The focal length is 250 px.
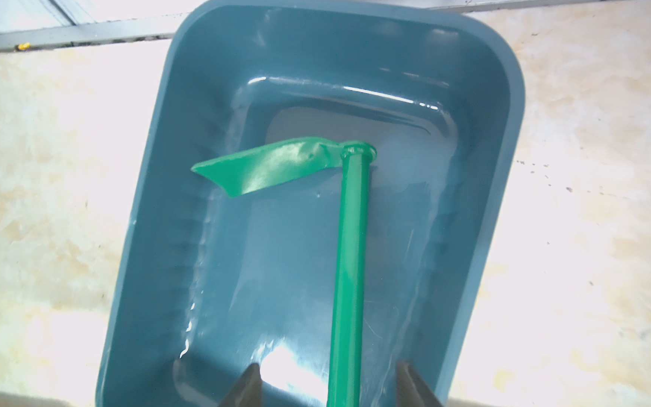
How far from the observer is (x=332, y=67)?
223mm

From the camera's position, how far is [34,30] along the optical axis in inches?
14.60

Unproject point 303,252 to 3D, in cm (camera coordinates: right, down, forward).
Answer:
(-2.1, 4.4, 23.3)

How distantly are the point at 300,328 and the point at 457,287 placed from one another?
0.479ft

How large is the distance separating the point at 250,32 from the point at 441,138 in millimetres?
170

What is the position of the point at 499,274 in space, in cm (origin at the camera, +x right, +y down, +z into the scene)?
(13.9, 5.3, 19.4)

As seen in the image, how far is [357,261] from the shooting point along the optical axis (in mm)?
171

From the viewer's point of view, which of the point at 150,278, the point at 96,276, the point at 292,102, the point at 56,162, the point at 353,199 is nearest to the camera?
the point at 353,199

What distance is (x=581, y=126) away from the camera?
0.188m

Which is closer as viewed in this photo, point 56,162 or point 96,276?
point 96,276

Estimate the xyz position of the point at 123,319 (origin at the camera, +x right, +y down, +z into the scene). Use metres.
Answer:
(-0.155, 0.083, 0.190)

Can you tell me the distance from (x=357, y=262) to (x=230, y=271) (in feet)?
0.476

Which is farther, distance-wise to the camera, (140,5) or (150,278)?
(140,5)

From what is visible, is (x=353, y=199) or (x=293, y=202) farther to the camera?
(x=293, y=202)

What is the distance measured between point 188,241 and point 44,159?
0.282 m

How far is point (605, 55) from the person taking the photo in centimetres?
18.8

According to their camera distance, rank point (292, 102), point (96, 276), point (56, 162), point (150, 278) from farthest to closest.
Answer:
point (56, 162)
point (96, 276)
point (292, 102)
point (150, 278)

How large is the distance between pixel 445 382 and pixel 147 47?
16.57 inches

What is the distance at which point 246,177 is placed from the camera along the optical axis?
0.215 meters

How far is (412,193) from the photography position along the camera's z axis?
0.693ft

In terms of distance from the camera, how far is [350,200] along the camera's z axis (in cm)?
17.7

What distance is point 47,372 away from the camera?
1.075 feet

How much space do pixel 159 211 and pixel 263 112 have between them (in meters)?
0.124
